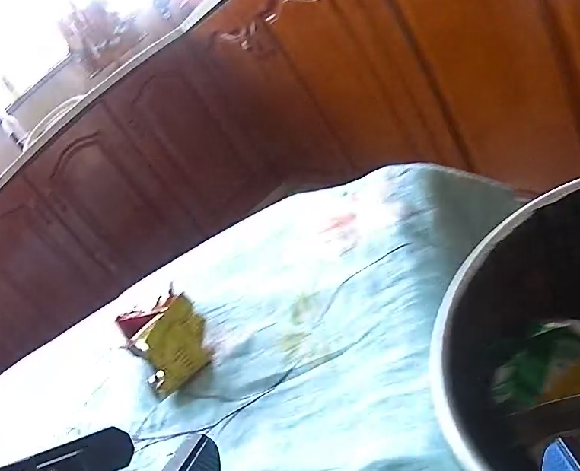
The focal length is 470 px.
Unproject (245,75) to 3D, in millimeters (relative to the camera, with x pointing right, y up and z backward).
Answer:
(-149, 492, -1379)

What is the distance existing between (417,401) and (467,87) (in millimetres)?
704

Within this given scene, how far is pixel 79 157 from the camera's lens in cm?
143.5

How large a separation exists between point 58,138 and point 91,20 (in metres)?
0.596

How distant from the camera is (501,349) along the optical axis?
20.6 cm

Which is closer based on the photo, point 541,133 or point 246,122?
point 541,133

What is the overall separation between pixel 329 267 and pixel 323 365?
87 millimetres

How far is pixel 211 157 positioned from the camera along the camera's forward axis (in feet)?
5.294

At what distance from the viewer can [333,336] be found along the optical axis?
0.261 metres

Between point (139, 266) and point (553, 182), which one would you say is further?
point (139, 266)

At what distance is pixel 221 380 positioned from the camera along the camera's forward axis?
0.294 metres

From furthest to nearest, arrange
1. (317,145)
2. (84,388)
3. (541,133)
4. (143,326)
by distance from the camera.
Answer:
1. (317,145)
2. (541,133)
3. (84,388)
4. (143,326)

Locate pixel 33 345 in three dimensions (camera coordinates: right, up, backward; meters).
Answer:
(-0.926, -0.338, -1.444)

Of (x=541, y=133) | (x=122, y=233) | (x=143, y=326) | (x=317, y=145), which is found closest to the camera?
(x=143, y=326)

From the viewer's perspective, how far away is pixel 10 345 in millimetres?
1410

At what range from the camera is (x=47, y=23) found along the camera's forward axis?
1.716m

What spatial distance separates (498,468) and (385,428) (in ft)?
0.204

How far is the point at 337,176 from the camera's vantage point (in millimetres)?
1381

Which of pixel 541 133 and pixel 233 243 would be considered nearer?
pixel 233 243

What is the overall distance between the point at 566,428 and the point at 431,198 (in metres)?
0.214

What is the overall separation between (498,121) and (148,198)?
1.166m

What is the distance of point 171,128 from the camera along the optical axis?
1.539 meters

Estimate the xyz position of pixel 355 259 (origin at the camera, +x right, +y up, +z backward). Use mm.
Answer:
(43, -16, -306)
